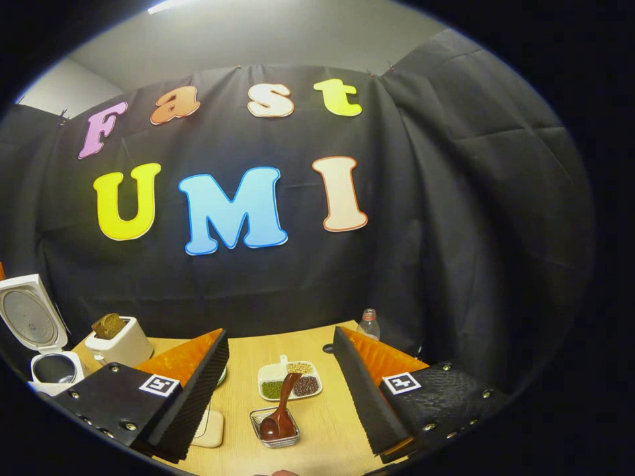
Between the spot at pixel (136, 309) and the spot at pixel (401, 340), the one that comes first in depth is the spot at pixel (136, 309).
